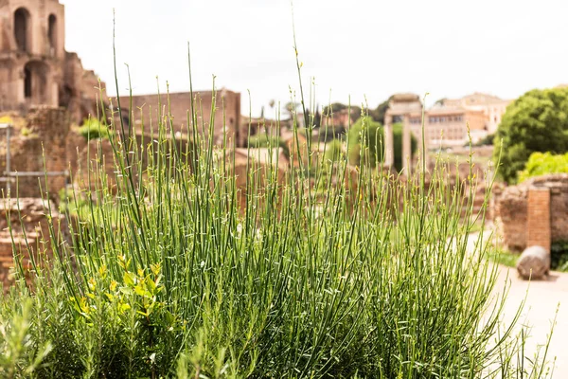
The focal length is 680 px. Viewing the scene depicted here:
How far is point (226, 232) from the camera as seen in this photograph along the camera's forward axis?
206 cm

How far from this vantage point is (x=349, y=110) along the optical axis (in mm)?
2102

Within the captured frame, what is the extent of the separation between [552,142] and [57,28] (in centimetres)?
2281

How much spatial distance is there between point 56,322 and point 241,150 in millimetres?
19330

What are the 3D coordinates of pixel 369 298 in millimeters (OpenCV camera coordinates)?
(262, 334, 2092)

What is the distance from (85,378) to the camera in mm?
1581

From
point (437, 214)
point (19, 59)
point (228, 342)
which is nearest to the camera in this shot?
point (228, 342)

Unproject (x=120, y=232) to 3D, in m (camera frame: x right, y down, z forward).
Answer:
(-0.54, 0.14, 2.25)

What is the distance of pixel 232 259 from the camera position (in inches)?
79.0

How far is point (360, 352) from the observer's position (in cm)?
211

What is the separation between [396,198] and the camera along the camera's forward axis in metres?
2.40

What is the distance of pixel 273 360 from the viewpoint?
193 cm

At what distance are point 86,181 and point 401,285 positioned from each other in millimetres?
7630

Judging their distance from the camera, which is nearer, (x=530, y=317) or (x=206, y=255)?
(x=206, y=255)

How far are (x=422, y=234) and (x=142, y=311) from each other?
0.99 meters

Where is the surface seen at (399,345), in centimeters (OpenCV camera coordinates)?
(33, 45, 196)

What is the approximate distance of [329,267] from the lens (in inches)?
84.4

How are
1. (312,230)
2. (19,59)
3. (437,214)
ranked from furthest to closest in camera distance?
(19,59) → (437,214) → (312,230)

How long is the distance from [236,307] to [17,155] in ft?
31.5

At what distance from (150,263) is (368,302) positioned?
69 cm

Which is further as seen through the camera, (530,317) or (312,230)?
(530,317)

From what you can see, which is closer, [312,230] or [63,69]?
[312,230]

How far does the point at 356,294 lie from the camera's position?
2.17 metres
